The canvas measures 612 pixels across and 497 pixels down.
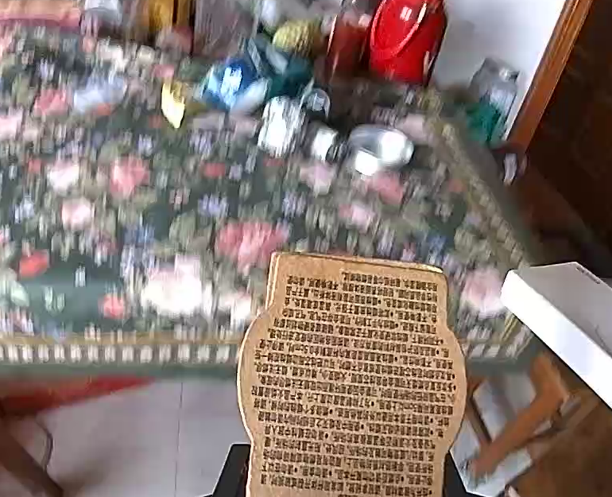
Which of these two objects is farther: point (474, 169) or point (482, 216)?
point (474, 169)

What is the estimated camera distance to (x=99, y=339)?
1.273 feet

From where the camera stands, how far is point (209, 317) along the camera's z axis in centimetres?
37.7

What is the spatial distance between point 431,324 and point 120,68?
24.70 inches

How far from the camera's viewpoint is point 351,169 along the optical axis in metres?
0.510

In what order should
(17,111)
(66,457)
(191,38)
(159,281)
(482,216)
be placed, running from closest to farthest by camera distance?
(159,281), (482,216), (17,111), (191,38), (66,457)

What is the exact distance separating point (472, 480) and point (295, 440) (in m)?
1.063

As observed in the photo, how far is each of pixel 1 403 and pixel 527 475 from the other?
1.036 m

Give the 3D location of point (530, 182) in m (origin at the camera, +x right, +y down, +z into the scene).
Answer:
(0.978, -0.322, 1.996)

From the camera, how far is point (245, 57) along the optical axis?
52.3 cm

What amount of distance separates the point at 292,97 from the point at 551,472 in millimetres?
599

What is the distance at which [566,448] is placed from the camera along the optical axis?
1.958 feet

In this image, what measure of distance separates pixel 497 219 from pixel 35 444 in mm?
1029

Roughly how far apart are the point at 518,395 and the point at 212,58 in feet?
3.544

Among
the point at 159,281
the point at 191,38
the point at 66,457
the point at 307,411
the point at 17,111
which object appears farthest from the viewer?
the point at 66,457

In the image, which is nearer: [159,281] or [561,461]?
[159,281]

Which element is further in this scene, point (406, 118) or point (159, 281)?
point (406, 118)

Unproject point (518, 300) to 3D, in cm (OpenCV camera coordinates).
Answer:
(9.2, 2.1, 19.8)

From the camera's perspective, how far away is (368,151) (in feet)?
1.773

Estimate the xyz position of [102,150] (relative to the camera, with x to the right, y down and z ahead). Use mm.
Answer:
(-217, -111, 487)

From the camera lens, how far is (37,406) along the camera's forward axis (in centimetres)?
95.7

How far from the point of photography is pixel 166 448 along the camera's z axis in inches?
38.07

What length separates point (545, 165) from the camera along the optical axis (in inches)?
79.78
